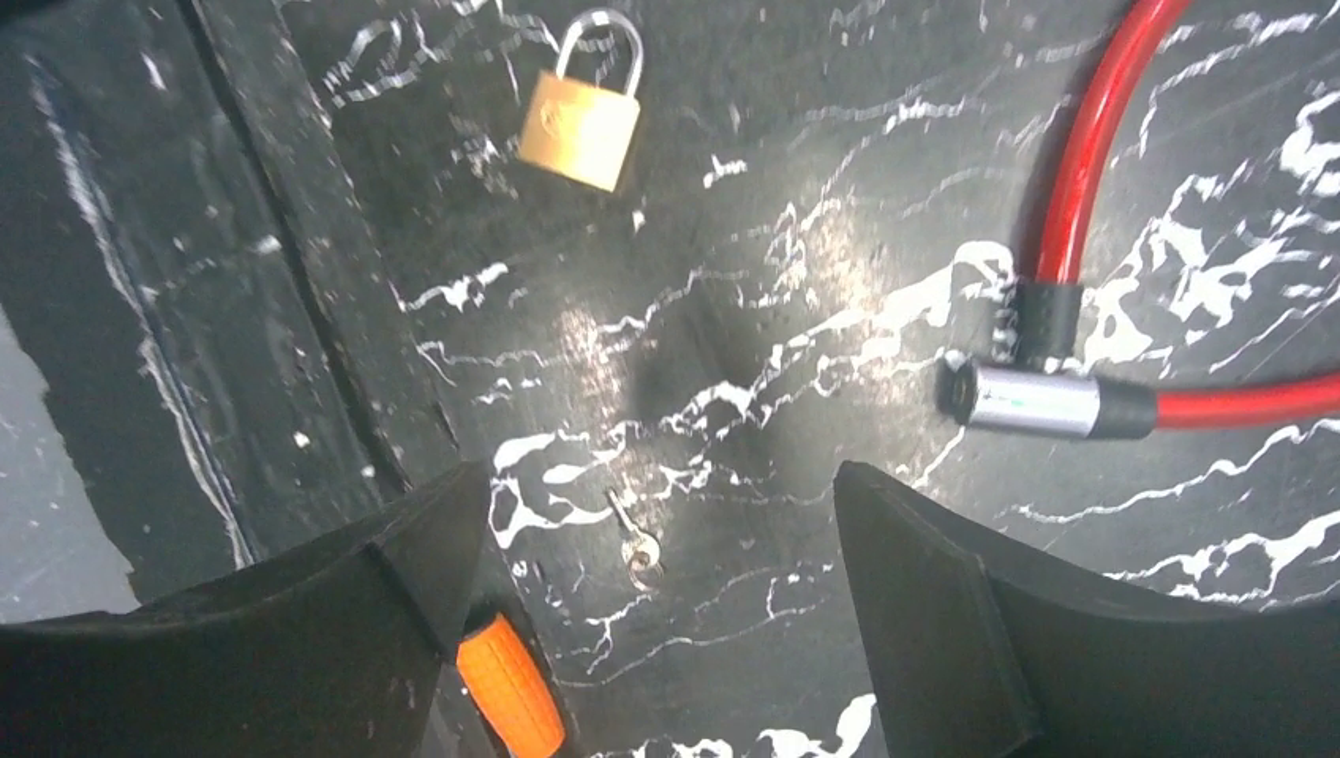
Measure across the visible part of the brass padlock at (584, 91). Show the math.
Physical size ~ 3.6 cm
Edges: (539, 76), (638, 109)
Size in pixels = sqrt((638 - 539)**2 + (109 - 76)**2) = 104 px
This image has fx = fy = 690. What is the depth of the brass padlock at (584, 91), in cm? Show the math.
Depth = focal length * physical size / size in pixels = 690 * 3.6 / 104 = 23.9 cm
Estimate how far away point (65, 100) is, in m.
0.262
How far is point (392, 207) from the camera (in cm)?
25.5
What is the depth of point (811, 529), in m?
0.258
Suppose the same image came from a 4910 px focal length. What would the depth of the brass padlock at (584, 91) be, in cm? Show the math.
Depth = focal length * physical size / size in pixels = 4910 * 3.6 / 104 = 170.0 cm
